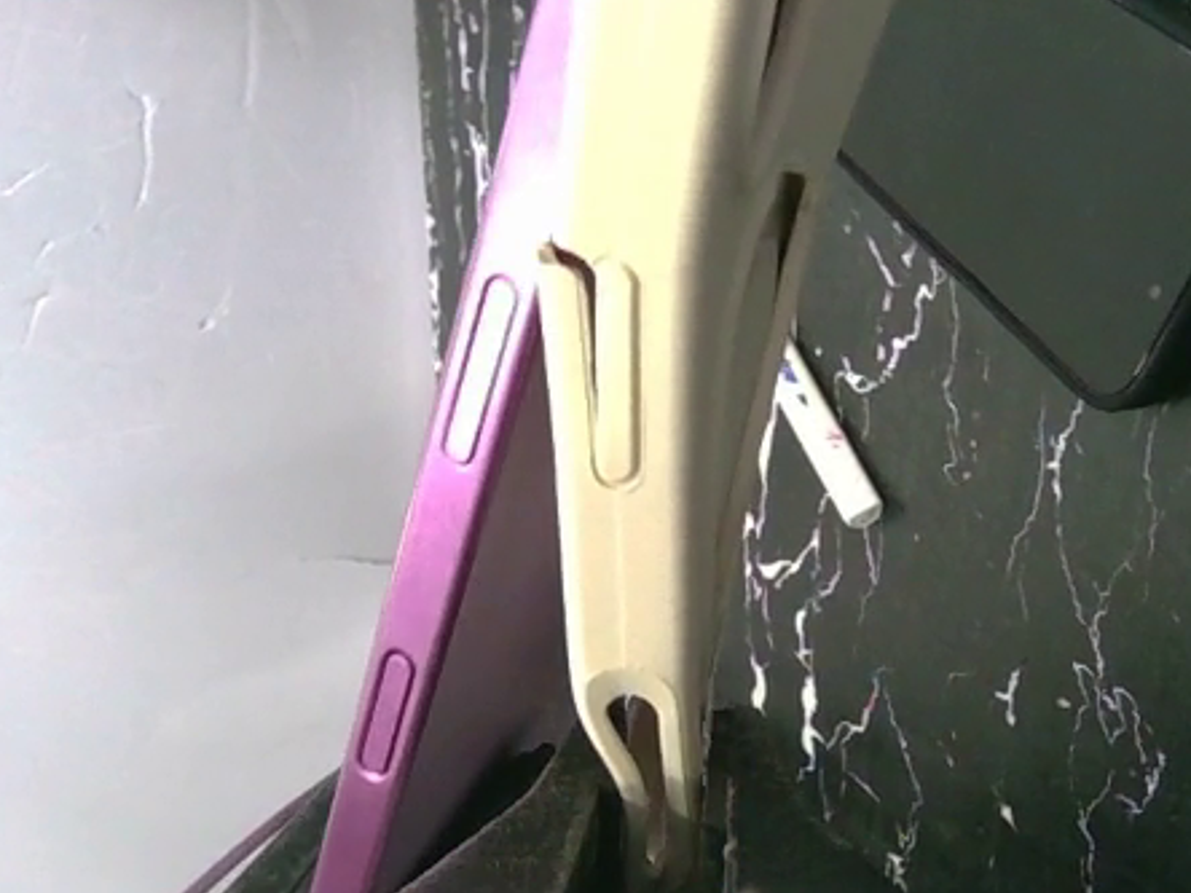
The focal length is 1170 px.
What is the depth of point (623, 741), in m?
0.108
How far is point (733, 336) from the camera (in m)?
0.094
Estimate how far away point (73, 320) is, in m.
0.629
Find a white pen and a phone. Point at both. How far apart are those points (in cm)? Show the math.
White pen: at (803, 406), depth ~ 36.2 cm
Phone: at (1079, 146), depth ~ 24.8 cm
Difference in the image plane ~ 6.5 cm
Depth difference = 36.2 - 24.8 = 11.4 cm
Total distance = sqrt(difference in the image plane**2 + depth difference**2) = sqrt(6.5**2 + 11.4**2) = 13.1 cm
